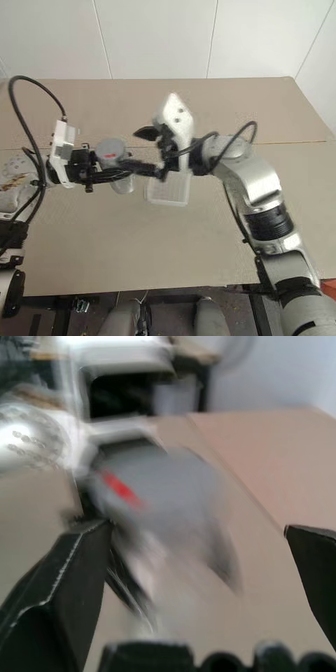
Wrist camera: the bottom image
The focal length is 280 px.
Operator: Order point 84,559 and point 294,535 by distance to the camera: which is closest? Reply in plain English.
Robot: Looks like point 84,559.
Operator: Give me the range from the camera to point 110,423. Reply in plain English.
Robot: About 16.0 centimeters.
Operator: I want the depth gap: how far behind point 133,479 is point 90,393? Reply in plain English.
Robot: About 2.3 centimeters further away.
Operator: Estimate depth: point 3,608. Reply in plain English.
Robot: It's 5.9 centimeters away.
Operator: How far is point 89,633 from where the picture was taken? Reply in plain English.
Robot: About 7.5 centimeters.
